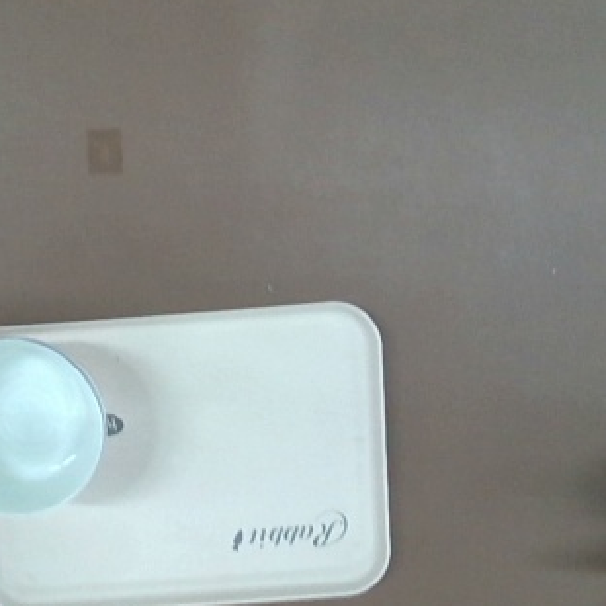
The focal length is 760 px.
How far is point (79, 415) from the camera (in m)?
0.538
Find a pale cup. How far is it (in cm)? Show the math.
Pixel: (16, 427)
Opposite edges: (13, 339), (13, 515)
Size in the image = 515 - 339 = 176 px
Real size: about 12.1 cm
Distance from the camera = focal length * real size / size in the image = 760 * 12.1 / 176 = 52.2 cm
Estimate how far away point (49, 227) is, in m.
0.536
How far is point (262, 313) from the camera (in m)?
0.542
